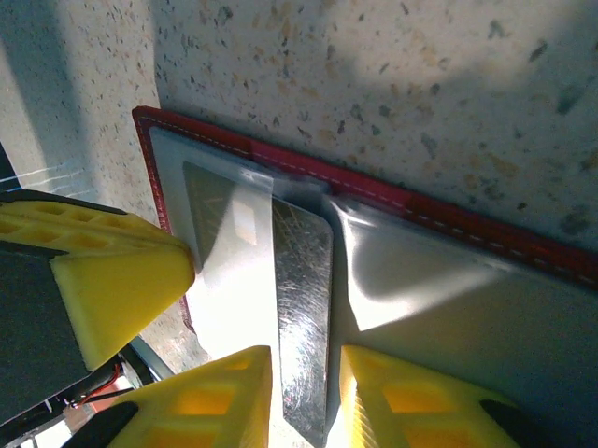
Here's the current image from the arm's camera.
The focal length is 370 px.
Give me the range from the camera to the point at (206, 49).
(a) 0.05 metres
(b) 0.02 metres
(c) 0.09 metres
(c)
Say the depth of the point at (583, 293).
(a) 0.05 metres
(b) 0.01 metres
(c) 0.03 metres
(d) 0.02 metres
(a)
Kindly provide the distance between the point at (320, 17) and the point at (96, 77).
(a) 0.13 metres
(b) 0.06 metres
(a)
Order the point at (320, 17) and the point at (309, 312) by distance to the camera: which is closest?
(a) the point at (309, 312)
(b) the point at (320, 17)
(b)
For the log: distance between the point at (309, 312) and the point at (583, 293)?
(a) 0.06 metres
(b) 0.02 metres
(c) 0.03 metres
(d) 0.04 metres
(a)
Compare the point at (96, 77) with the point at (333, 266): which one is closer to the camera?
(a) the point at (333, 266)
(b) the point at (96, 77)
(a)
